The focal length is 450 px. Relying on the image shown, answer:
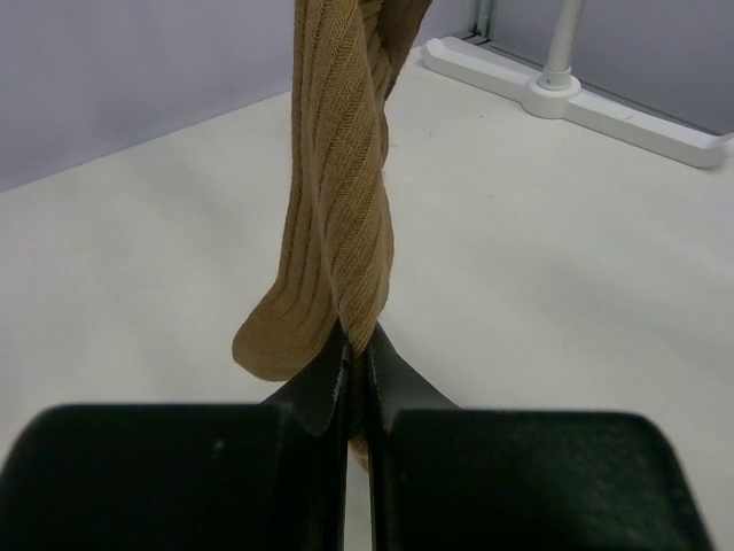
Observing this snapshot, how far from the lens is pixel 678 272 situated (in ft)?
1.087

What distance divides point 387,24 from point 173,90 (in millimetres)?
473

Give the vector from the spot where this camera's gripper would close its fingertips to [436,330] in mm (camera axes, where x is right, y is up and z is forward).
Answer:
(50, -17, 156)

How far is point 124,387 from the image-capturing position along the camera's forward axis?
0.286 metres

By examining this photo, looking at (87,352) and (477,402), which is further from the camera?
(87,352)

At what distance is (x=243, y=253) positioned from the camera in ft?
1.198

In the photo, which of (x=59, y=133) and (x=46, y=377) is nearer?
(x=46, y=377)

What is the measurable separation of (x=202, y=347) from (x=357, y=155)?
0.792 feet

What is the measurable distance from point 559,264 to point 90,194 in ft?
1.406

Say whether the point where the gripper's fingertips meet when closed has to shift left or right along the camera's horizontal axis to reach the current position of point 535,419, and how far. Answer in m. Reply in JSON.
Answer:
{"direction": "right", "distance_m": 0.016}

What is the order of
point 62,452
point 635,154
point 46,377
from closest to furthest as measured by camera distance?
1. point 62,452
2. point 46,377
3. point 635,154

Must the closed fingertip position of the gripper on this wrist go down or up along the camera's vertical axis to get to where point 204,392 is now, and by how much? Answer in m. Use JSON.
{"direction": "down", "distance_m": 0.053}

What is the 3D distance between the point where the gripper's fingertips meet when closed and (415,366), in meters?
0.148

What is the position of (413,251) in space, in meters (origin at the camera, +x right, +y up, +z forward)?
(0.036, 0.021, 0.358)

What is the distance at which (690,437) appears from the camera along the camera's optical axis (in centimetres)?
24.9

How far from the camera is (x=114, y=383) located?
0.288 meters

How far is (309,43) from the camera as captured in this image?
0.099 metres

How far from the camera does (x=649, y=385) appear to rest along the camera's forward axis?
10.67 inches

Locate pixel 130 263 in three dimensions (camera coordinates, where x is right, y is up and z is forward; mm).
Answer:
(-193, 12, 363)

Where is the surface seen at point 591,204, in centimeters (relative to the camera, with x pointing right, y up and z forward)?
(19.3, 6.3, 38.7)

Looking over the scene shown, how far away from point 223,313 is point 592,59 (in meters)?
0.592

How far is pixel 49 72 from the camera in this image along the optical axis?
1.419ft

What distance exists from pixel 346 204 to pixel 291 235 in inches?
1.36

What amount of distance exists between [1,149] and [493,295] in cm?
49.2

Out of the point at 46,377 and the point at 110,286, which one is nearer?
the point at 46,377

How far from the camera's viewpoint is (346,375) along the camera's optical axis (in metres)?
0.099

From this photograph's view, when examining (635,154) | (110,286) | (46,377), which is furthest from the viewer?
(635,154)
